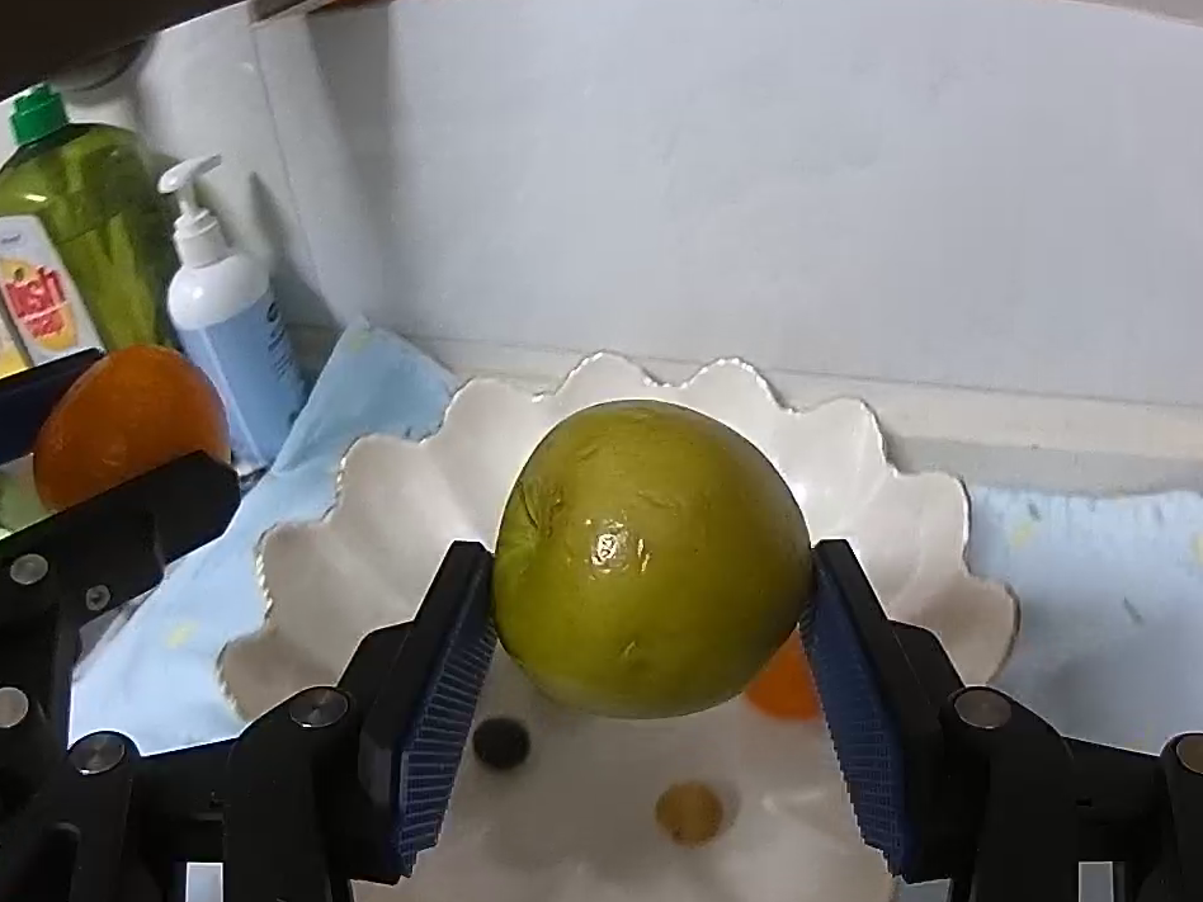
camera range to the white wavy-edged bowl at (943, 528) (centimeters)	28.1
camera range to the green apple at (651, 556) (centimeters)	9.4
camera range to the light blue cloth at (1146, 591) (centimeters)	28.7
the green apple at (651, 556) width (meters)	0.045
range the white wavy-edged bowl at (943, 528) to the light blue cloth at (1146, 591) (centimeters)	11.7
